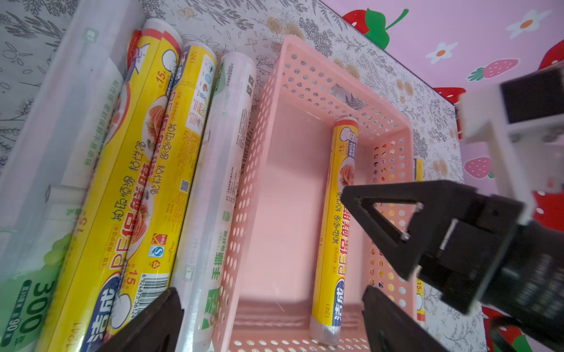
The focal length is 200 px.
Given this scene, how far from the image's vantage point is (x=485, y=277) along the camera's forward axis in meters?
0.11

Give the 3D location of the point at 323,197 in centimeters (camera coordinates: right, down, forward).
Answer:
(7.6, 2.3, 31.5)

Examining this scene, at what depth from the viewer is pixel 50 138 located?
0.15 meters

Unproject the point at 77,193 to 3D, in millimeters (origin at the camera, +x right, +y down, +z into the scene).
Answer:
(-157, 8, 156)

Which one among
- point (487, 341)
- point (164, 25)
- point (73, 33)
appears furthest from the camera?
point (487, 341)

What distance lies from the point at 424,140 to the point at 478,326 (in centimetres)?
43.1

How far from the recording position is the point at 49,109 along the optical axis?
151 millimetres

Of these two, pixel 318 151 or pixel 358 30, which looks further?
pixel 358 30

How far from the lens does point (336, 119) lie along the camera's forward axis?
337 mm

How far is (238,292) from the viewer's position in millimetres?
157

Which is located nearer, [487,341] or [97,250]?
[97,250]

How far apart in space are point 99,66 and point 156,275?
0.582ft

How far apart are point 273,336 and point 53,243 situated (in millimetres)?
224

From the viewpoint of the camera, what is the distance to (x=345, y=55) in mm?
406

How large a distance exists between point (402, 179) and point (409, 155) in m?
0.04

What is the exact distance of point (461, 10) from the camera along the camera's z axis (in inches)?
16.62

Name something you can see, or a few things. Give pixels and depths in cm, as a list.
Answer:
- yellow roll (333,243): 27.1 cm
- basket (253,183): 18.9 cm
- white roll (217,183): 20.2 cm

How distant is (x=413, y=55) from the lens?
0.52 m
